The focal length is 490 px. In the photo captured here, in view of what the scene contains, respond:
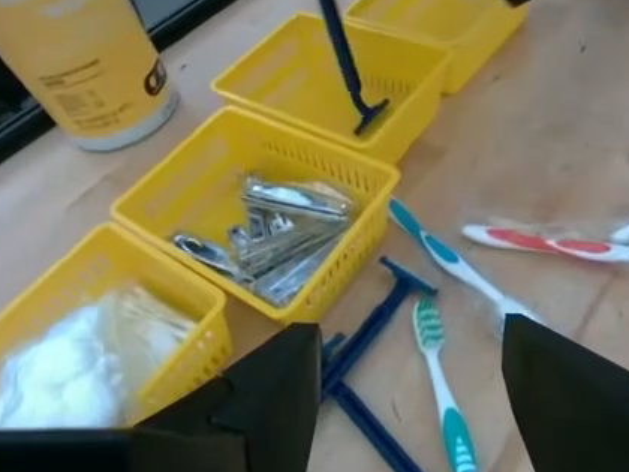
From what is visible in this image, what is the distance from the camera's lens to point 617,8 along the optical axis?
41.5cm

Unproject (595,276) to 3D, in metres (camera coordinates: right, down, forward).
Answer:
(0.168, 0.024, 0.273)

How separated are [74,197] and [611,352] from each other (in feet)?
1.419

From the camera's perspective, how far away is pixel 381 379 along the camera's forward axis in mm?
273

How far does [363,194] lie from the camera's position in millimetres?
313

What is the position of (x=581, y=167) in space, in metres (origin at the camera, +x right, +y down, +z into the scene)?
(0.187, -0.048, 0.322)

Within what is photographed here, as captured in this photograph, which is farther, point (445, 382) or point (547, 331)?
point (445, 382)

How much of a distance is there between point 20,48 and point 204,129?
152 millimetres

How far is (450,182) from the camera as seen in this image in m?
0.343

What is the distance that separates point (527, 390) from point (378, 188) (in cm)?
21.9

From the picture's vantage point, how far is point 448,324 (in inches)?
11.06

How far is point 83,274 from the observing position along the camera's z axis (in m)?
0.314

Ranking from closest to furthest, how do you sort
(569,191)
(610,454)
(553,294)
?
(610,454), (553,294), (569,191)

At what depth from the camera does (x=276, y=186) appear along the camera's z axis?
34.2 centimetres

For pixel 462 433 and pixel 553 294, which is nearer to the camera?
pixel 462 433

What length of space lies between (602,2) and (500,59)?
0.121 m

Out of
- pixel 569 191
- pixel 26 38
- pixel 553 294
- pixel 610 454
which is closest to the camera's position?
pixel 610 454

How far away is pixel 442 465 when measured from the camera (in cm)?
23.9

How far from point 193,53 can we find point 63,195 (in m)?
0.199

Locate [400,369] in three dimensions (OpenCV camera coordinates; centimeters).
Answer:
(5.0, 7.7, 27.4)

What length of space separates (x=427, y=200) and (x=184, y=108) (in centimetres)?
26.0

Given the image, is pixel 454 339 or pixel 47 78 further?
pixel 47 78

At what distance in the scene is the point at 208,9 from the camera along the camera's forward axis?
56.6cm
